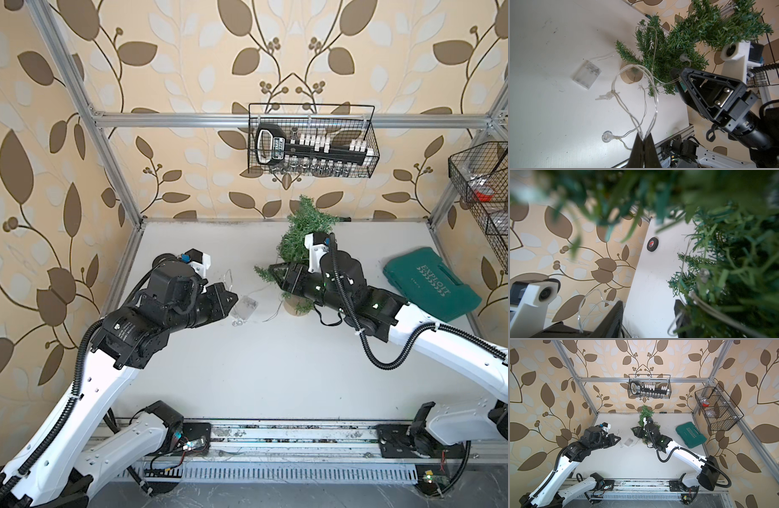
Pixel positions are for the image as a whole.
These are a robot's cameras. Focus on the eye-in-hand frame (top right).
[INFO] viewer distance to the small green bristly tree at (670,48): 23 centimeters
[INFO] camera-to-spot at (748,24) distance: 16 centimeters
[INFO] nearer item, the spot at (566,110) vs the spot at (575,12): the spot at (566,110)
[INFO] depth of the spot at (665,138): 53 centimeters
